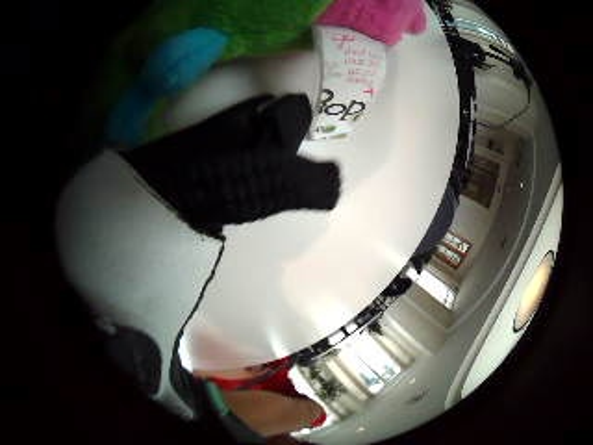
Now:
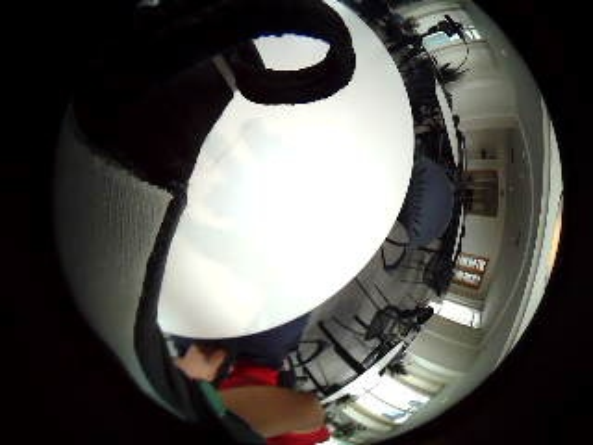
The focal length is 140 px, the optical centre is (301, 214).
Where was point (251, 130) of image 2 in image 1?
[287, 304]
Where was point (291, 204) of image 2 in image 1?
[321, 325]
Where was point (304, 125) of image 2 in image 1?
[351, 271]
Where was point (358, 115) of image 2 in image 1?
[414, 216]
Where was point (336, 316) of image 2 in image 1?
hidden
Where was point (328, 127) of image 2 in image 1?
[377, 256]
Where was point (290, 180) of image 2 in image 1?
[323, 317]
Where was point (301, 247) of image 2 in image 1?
[322, 334]
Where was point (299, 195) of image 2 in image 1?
[328, 319]
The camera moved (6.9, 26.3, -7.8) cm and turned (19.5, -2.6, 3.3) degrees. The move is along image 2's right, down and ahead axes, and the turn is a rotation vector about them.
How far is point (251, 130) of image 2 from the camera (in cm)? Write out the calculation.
Same point in image 1: (287, 304)
Lens distortion: too large to triangulate
Depth: about 17.6 cm
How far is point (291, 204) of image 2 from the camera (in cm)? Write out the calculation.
Same point in image 1: (321, 325)
Lens distortion: too large to triangulate
Depth: about 20.2 cm
